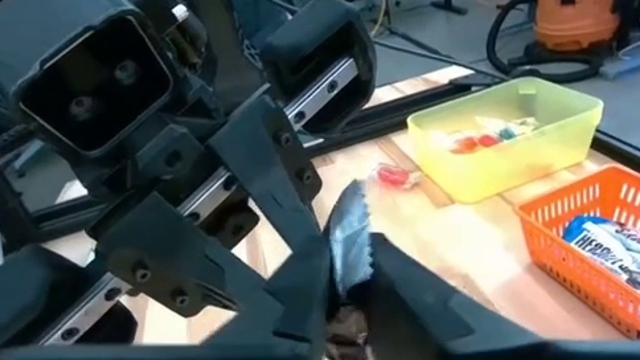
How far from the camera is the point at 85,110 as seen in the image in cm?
13.9

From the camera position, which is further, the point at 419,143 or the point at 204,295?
the point at 419,143

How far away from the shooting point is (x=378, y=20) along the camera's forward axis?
463.9cm

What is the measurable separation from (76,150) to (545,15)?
3.264m

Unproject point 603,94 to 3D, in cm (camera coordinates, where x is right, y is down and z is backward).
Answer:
(151.2, -45.4, -230.9)

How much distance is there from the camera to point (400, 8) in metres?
4.878

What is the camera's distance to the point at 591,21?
2676 millimetres

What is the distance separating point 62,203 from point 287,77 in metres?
0.615

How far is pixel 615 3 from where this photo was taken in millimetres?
2676

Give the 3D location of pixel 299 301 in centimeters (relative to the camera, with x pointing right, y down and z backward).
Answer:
(-0.3, 2.0, -7.1)

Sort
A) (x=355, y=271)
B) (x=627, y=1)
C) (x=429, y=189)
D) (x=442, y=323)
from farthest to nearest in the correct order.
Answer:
(x=627, y=1) → (x=429, y=189) → (x=355, y=271) → (x=442, y=323)

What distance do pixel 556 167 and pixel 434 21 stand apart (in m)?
4.161

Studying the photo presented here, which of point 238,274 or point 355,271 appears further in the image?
point 238,274

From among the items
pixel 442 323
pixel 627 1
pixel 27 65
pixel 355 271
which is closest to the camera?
pixel 442 323

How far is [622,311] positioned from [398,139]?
1.249ft

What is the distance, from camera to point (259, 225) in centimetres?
52.3

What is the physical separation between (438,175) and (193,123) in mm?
386

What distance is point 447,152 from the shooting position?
1.493 feet

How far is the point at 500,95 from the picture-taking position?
22.17 inches

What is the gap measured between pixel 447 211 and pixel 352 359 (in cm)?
39.3

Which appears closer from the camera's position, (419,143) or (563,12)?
(419,143)

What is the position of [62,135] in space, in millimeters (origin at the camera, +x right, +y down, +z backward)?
(-82, -14, -136)

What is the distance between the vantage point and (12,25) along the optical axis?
12.7cm
